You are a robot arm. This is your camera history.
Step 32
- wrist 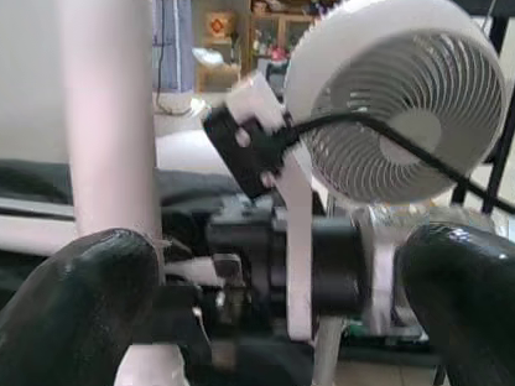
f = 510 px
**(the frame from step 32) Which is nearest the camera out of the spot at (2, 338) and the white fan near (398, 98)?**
The spot at (2, 338)

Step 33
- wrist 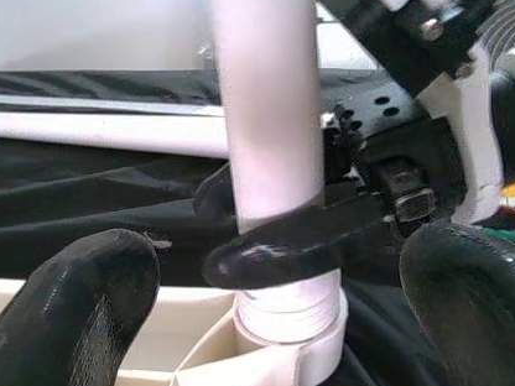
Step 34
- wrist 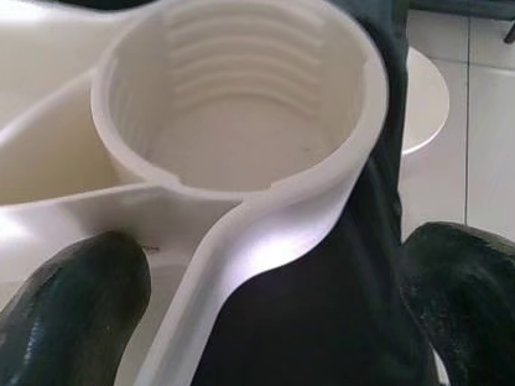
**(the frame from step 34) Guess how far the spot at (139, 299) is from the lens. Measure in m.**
0.085 meters

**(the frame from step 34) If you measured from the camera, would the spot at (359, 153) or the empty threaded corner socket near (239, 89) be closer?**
The spot at (359, 153)

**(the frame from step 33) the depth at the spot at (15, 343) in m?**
0.059 meters

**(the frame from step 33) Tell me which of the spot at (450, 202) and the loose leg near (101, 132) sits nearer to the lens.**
The spot at (450, 202)

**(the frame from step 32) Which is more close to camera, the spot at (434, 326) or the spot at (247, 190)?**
The spot at (434, 326)

